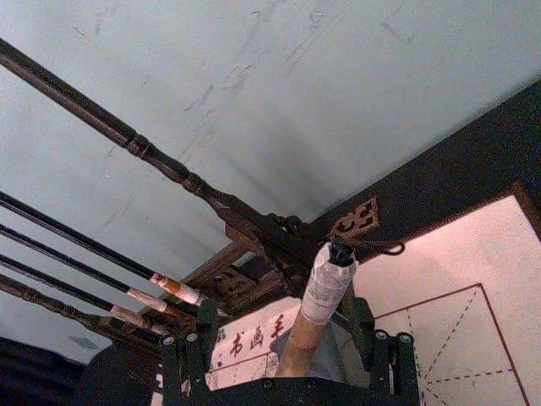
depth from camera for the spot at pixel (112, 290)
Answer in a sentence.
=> The spot at pixel (112, 290) sits about 58.1 centimeters away.
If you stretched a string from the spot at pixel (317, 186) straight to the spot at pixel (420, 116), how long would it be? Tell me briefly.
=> Estimated: 12.2 centimeters.
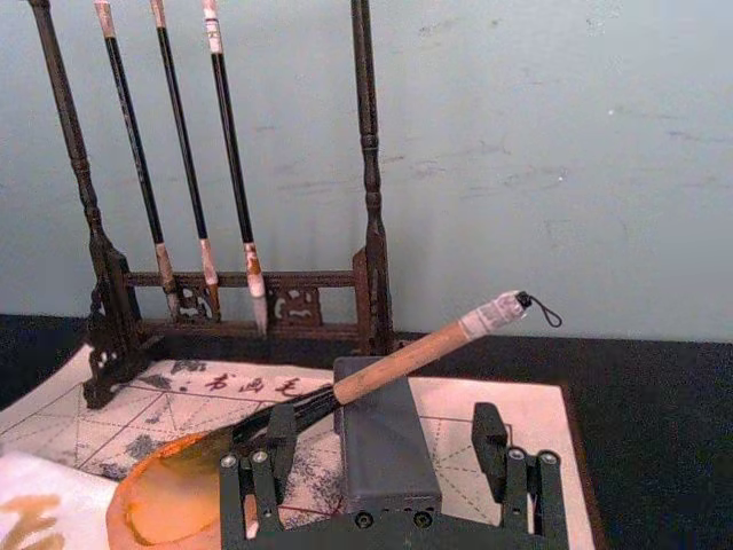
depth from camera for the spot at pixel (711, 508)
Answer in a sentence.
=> The spot at pixel (711, 508) sits about 25.2 centimeters away.
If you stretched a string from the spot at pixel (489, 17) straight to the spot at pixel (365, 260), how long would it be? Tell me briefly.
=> Estimated: 22.8 centimeters.
